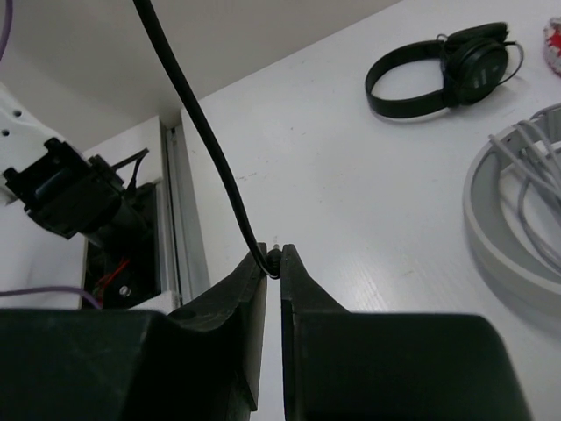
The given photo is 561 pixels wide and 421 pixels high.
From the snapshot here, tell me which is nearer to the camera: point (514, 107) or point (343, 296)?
point (343, 296)

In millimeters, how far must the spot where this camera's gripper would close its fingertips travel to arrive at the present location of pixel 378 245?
205

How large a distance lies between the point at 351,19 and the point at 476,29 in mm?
276

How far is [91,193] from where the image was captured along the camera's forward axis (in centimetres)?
34.4

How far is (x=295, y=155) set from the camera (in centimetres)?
45.3

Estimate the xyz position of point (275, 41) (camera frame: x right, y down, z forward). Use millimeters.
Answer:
(-22, -296, 609)

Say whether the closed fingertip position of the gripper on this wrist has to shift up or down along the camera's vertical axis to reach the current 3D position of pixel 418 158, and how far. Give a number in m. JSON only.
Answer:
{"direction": "up", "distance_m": 0.074}

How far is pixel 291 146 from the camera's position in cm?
46.6

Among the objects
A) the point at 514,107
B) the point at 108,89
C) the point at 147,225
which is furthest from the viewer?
the point at 108,89

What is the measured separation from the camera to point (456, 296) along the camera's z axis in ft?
0.912

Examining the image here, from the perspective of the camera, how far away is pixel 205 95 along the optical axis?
0.636m

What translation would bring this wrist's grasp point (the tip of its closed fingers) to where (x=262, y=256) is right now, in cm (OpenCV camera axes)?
(-0.3, -0.2, -2.4)

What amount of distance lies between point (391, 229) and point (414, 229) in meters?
0.021

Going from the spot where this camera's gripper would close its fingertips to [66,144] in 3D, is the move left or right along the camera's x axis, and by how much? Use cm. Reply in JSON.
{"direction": "left", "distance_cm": 20.8}

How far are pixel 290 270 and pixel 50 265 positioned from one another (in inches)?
19.52

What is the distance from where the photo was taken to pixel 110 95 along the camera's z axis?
0.585 m

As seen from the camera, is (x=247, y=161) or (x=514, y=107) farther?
(x=247, y=161)

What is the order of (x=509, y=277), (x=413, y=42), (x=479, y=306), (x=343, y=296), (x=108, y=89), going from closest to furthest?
(x=509, y=277), (x=479, y=306), (x=343, y=296), (x=413, y=42), (x=108, y=89)

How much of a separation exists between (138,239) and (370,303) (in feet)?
0.941

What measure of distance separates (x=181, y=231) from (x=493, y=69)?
16.31 inches

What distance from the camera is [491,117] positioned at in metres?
0.385

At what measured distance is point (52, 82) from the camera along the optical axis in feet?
1.787

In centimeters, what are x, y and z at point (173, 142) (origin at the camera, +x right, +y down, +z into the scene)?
(-20.1, -11.5, 60.4)

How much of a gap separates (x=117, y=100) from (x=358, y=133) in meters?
0.428

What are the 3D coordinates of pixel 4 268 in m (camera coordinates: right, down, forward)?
(-0.419, 0.090, 0.503)

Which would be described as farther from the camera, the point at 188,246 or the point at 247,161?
the point at 247,161

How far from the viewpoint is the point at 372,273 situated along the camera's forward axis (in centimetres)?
31.5
